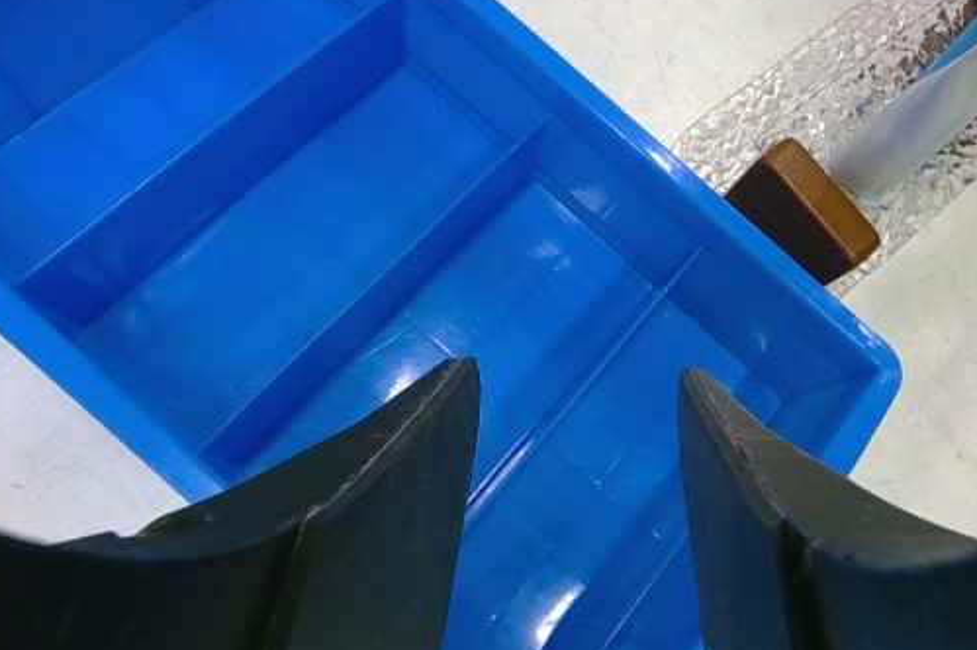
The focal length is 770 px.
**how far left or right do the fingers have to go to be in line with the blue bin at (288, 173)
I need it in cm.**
left by 13.6 cm

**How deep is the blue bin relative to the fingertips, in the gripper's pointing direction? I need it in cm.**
17.4 cm

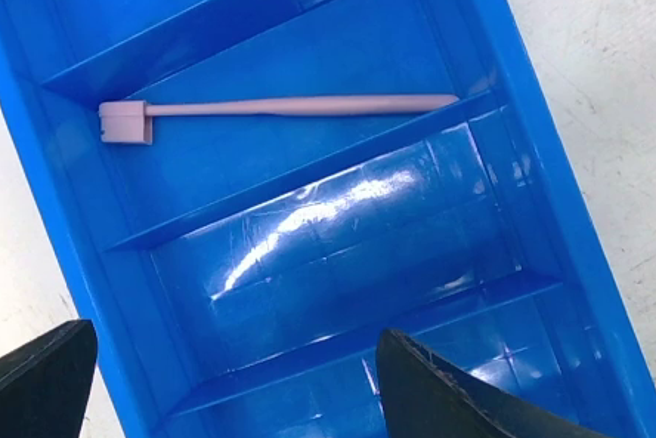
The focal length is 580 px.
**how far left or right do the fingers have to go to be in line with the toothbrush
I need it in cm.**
left by 6.3 cm

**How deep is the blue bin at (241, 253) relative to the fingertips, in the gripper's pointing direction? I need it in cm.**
12.3 cm

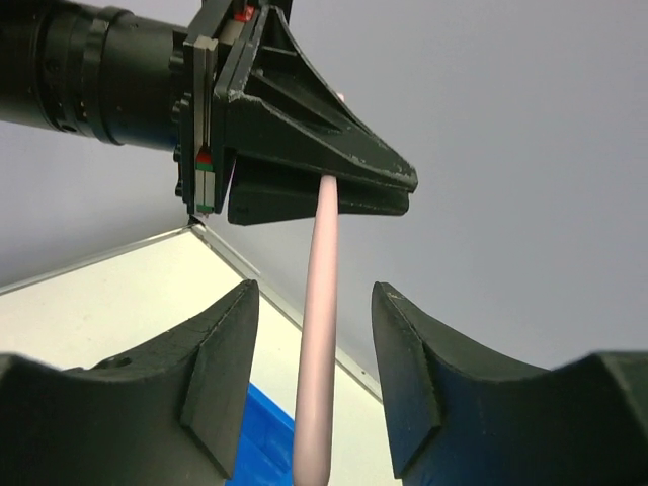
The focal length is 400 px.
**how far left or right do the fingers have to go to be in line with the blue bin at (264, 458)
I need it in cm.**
left by 6.6 cm

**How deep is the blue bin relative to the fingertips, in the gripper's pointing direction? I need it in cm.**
2.8 cm

